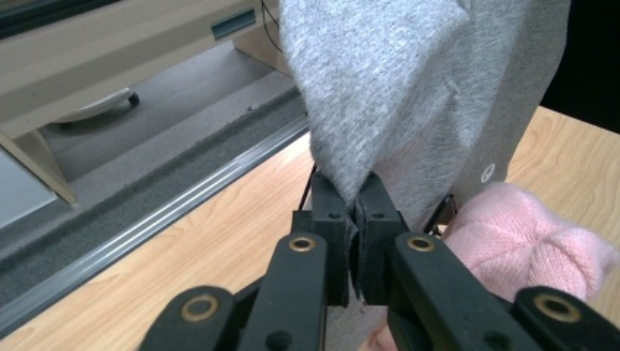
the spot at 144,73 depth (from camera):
1.16 meters
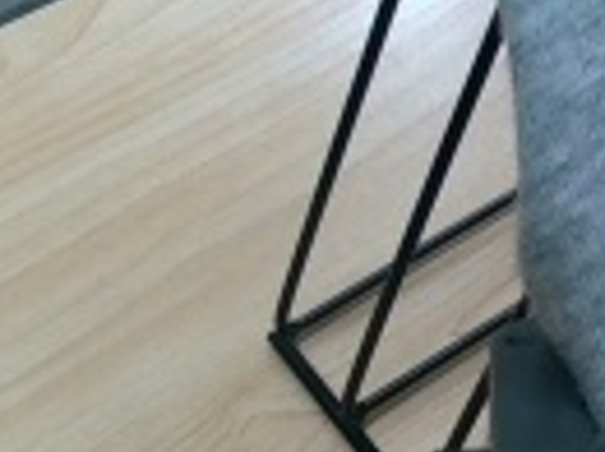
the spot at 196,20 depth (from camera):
0.35 meters
